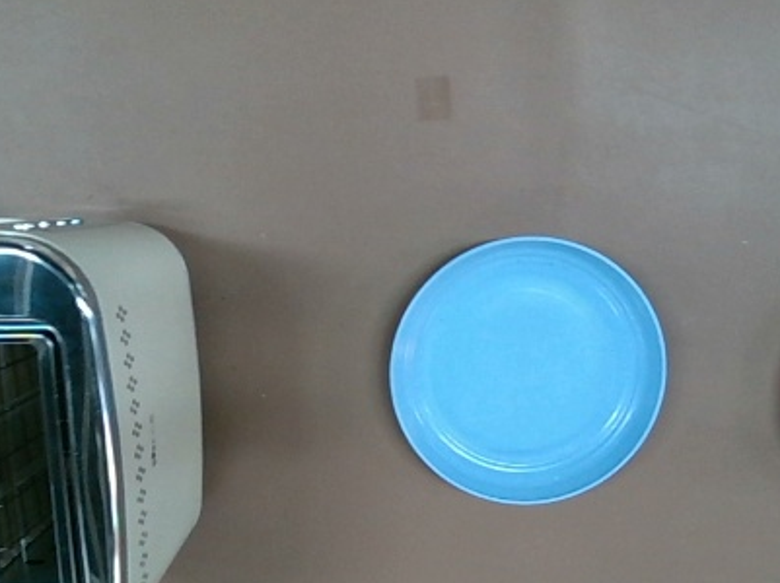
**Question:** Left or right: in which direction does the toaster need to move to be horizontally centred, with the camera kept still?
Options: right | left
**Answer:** right

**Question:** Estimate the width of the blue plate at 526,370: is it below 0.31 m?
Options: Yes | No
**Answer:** Yes

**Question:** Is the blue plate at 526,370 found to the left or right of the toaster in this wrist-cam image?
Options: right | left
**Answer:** right

